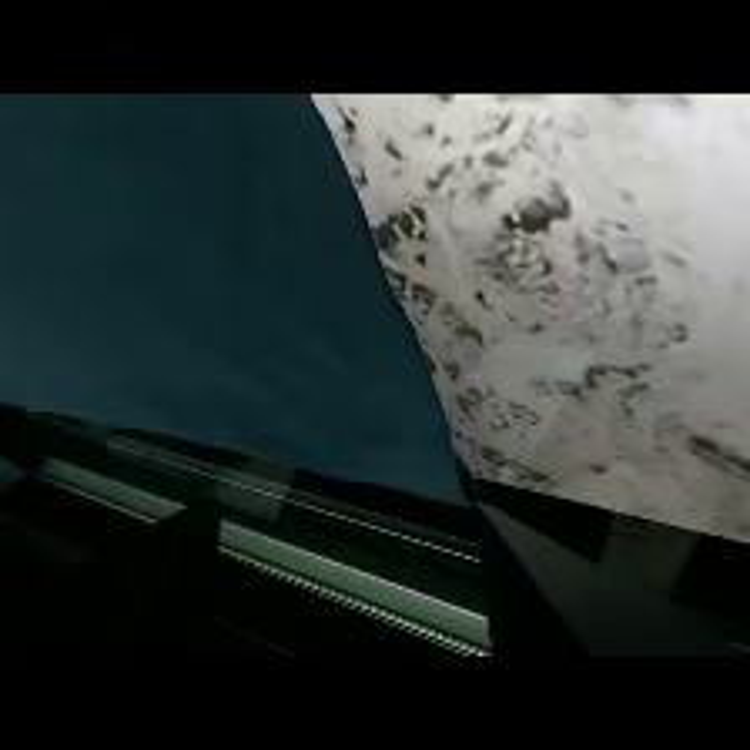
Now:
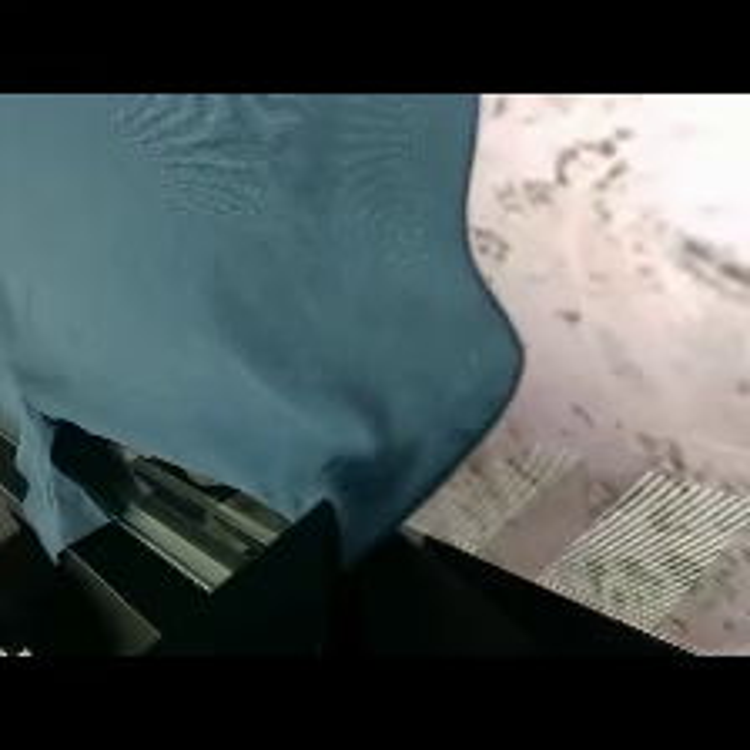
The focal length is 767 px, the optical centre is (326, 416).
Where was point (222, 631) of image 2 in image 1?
on the gripper
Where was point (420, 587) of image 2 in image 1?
on the gripper
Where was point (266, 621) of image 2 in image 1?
on the gripper
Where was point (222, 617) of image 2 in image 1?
on the gripper
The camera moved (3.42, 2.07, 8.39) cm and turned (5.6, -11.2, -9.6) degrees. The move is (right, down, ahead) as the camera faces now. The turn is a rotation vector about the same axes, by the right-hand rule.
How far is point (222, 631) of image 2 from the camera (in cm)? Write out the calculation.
Match in image 1: it moves with the camera, so can't triangulate
Depth ~ 10.3 cm
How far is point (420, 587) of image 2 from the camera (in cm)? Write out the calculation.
Match in image 1: it moves with the camera, so can't triangulate
Depth ~ 11.9 cm
